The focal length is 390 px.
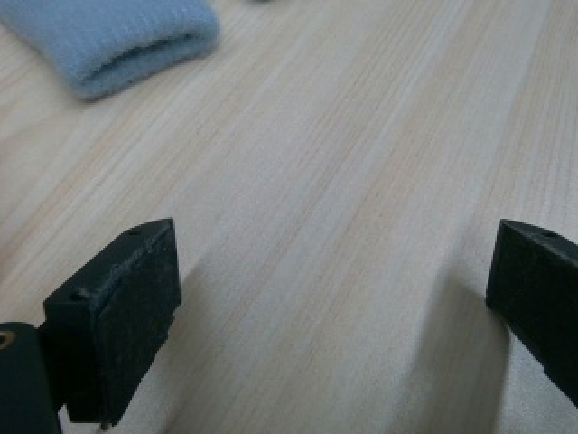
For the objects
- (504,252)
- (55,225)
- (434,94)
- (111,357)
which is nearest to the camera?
(111,357)

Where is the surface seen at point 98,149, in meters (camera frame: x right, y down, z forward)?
(-0.062, -0.022, 0.128)

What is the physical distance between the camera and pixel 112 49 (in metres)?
0.126

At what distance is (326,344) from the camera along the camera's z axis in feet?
0.324

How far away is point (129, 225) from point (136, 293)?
1.95 inches

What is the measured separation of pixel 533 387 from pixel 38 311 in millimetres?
127

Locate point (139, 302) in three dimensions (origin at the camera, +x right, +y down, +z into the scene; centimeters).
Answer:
(-2.7, 1.6, 7.3)

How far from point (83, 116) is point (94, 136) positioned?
1.0 centimetres

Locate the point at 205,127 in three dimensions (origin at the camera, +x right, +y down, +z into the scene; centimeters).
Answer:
(-2.8, -3.0, 13.2)

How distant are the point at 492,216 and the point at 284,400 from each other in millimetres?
78

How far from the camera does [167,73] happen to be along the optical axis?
0.144m

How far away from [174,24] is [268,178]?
2.44 inches

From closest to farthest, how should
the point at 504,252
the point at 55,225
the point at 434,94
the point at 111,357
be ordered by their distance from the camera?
the point at 111,357, the point at 504,252, the point at 55,225, the point at 434,94

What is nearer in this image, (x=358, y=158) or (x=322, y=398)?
(x=322, y=398)

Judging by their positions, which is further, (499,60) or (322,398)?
(499,60)

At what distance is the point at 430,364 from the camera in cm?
9.6

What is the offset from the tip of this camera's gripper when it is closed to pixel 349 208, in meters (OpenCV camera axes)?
(0.005, -0.010, 0.003)

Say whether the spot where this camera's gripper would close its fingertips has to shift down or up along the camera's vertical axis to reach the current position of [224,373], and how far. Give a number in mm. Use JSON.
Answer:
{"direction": "down", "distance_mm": 31}

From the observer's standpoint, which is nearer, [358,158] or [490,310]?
[490,310]

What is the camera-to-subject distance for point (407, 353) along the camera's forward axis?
9.7cm

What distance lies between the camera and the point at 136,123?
133 millimetres

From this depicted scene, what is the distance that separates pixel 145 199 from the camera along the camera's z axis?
0.391 ft

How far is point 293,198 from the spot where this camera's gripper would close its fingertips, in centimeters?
1.8

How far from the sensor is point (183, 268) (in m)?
0.109

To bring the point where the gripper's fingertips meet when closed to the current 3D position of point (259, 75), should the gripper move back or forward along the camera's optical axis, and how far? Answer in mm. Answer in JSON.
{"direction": "forward", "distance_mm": 29}

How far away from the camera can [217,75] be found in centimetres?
14.3

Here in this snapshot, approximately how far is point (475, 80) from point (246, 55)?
0.085 metres
